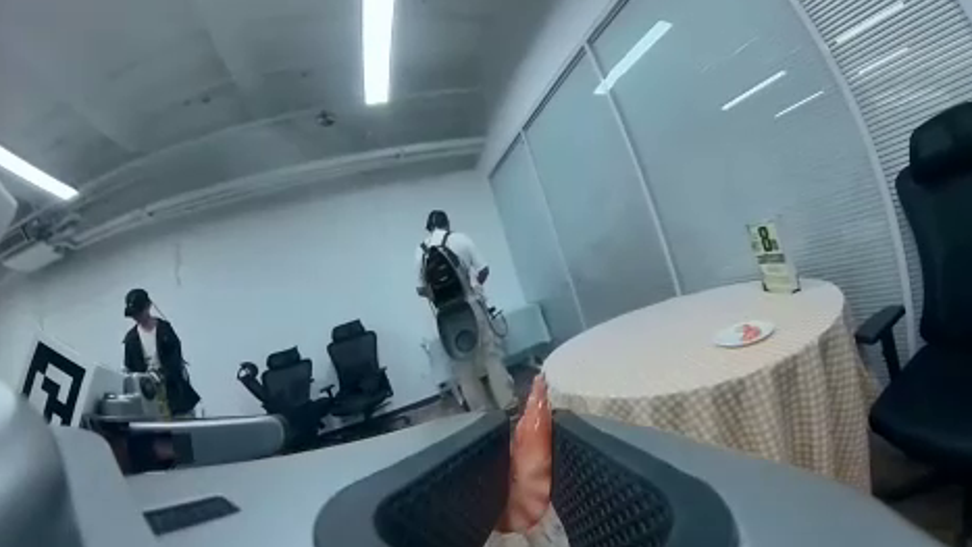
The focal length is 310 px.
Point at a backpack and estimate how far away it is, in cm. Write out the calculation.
Position in the image: (440, 269)
Edge pixels: (433, 247), (452, 302)
Apparent size = √((452 − 433)² + (302 − 247)²) = 58 px
Physical size ≈ 41.5 cm
Depth = focal length × physical size ÷ apparent size = 310 × 41.5 ÷ 58 = 221.8 cm
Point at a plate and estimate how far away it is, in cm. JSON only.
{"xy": [750, 331], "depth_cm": 67.9}
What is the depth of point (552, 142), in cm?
237.9
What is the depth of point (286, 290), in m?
2.76
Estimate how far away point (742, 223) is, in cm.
126.4
